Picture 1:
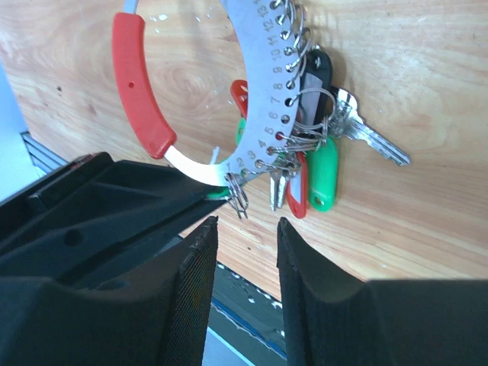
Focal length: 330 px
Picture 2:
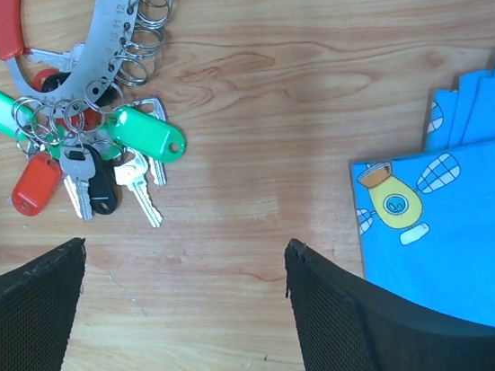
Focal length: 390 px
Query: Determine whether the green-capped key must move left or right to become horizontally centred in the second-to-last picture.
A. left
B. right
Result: A
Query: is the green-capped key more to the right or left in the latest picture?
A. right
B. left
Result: B
